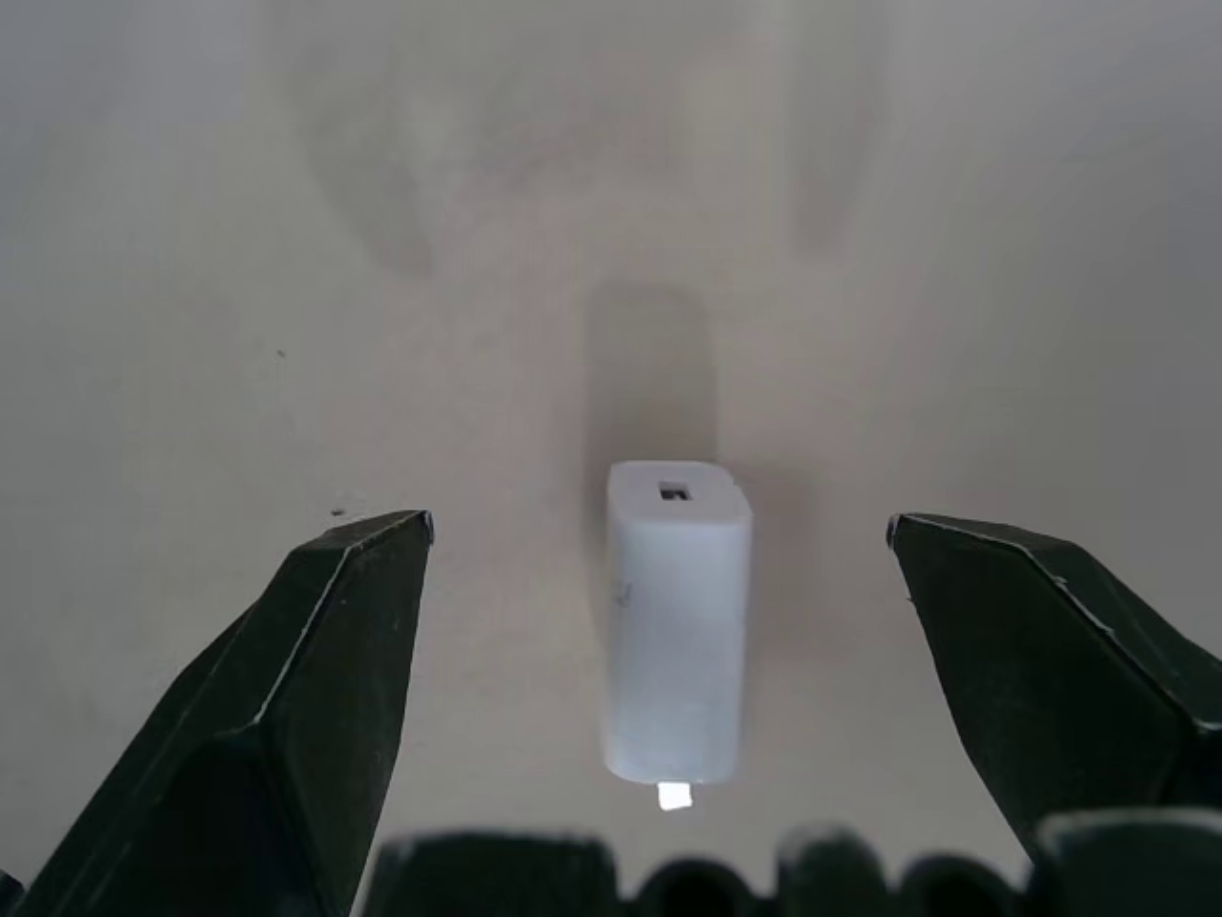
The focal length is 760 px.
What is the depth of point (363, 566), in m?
0.079
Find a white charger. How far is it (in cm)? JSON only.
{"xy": [676, 514], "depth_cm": 12.7}
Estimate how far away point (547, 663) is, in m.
0.170
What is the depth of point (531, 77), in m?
0.141
